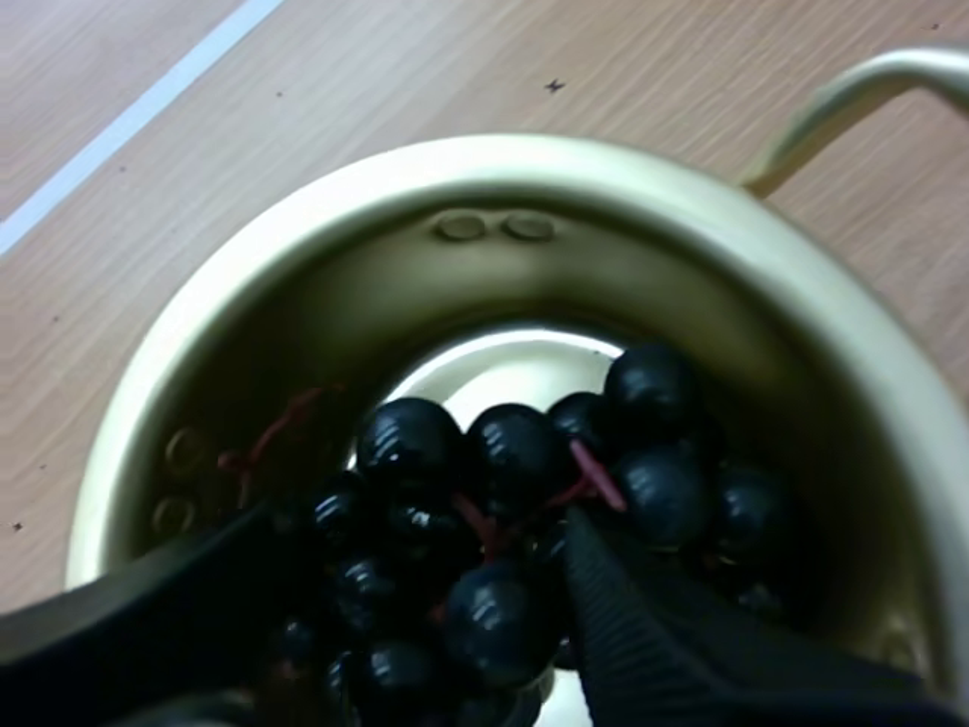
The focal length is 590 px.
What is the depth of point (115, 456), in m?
0.116
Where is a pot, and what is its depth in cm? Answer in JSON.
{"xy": [542, 294], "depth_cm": 14.7}
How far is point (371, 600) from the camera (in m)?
0.110
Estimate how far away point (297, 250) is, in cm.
11.7
